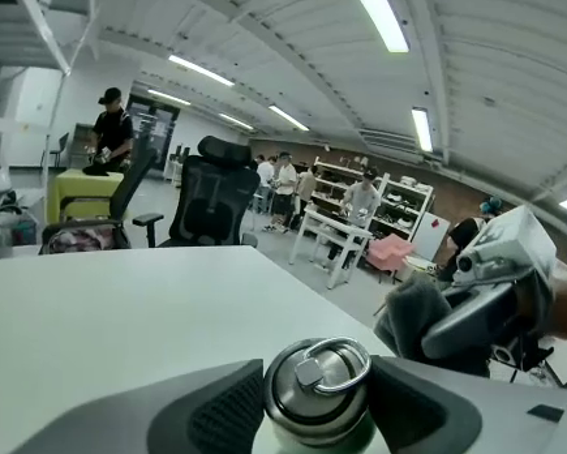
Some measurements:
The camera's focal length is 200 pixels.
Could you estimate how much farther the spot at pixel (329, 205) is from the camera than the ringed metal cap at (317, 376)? Roughly 473.0cm.
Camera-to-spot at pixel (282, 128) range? Roughly 569.8cm.
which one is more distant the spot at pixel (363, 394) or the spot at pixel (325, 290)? The spot at pixel (325, 290).
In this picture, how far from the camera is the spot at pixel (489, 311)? Roughly 9.3cm.
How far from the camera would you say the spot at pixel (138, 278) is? Roughly 31.1cm.
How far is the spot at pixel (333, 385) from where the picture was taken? Roughly 5.2cm.
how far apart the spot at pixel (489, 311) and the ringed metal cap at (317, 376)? Roughly 15.3cm.
